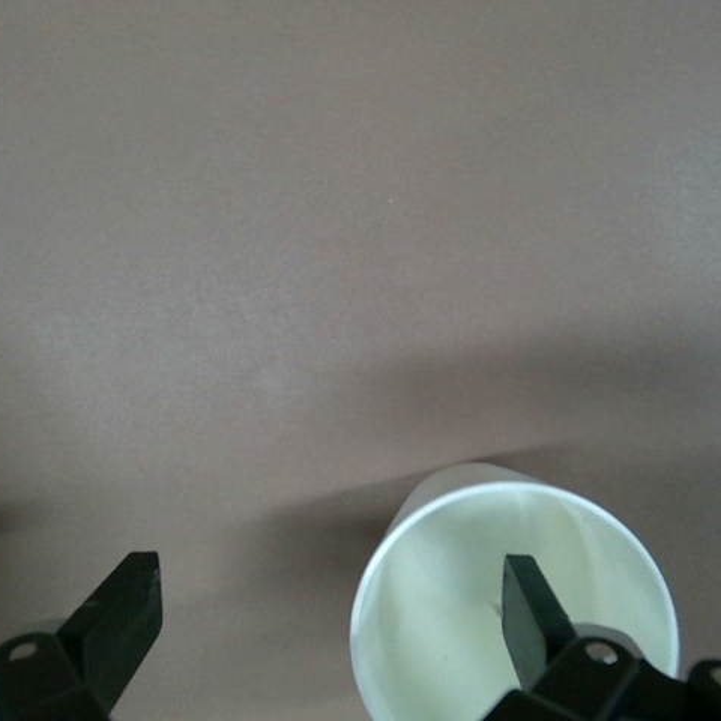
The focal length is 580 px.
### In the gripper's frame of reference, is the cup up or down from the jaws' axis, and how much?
3.1 centimeters down

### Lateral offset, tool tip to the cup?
3.0 centimeters right

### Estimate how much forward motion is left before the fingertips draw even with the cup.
1.9 centimeters

